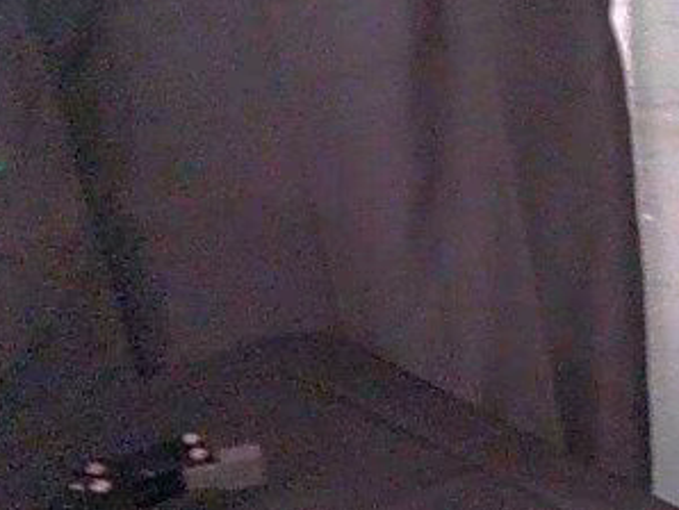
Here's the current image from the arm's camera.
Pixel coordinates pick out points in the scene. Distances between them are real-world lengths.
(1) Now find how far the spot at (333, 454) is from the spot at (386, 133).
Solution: ~13.2 inches
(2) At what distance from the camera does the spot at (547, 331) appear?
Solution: The camera is 36.0 inches from the spot at (547, 331).
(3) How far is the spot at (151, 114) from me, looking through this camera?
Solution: Approximately 31.6 inches.
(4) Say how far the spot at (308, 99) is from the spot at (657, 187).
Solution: 13.6 inches or so.
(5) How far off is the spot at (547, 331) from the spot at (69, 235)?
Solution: Roughly 18.4 inches.
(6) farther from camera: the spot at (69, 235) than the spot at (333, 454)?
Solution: Yes
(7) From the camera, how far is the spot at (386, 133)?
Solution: I'd say 33.7 inches.
